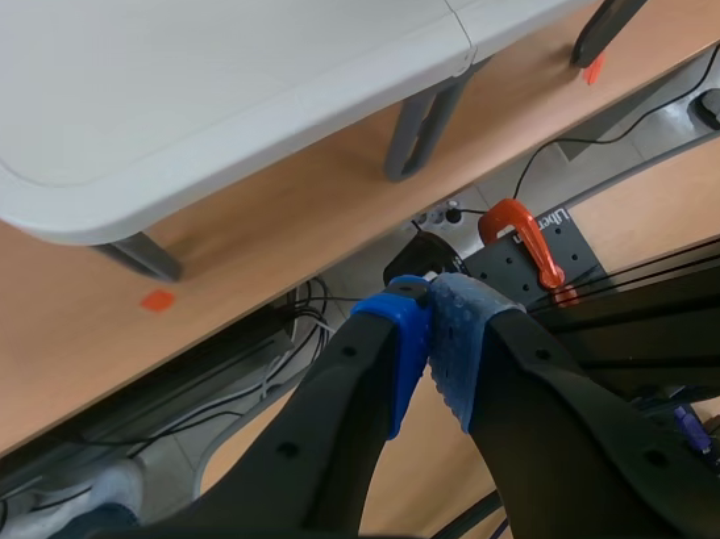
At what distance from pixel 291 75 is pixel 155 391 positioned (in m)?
0.448

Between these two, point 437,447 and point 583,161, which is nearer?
point 437,447

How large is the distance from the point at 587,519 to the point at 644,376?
0.913ft

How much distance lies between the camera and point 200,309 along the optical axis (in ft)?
1.570

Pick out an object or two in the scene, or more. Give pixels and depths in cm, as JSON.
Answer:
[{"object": "table", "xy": [157, 63], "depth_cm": 27.9}]

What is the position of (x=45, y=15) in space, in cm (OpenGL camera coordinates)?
(-16.4, 13.3, -27.9)

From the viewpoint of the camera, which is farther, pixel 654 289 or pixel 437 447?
pixel 437 447

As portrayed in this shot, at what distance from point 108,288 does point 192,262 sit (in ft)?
0.252

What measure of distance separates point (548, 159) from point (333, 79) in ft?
3.686

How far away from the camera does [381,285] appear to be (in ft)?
3.559

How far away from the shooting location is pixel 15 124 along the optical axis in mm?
263

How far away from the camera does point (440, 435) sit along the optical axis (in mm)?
458

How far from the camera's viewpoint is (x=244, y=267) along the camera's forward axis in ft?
1.605

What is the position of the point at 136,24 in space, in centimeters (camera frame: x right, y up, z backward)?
(-11.9, 13.1, -28.3)

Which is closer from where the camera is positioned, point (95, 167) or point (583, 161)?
point (95, 167)

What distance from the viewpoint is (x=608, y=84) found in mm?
566

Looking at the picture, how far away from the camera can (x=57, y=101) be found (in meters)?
0.268

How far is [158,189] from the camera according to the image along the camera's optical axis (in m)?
0.269
